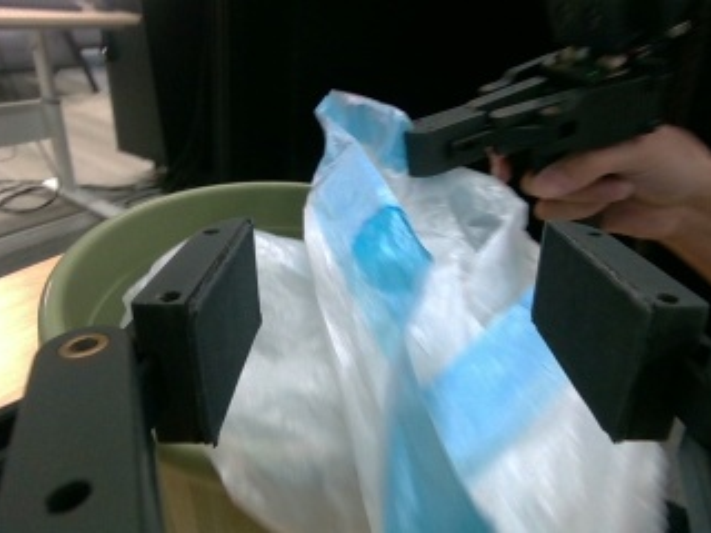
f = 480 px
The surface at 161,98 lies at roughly 68.2 inches from the camera.
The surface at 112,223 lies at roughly 9.7 inches from the camera.
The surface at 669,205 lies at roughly 11.1 inches from the camera.
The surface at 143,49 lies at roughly 66.2 inches from the camera.
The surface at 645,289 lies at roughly 3.1 inches from the camera.
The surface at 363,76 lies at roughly 55.7 inches from the camera.
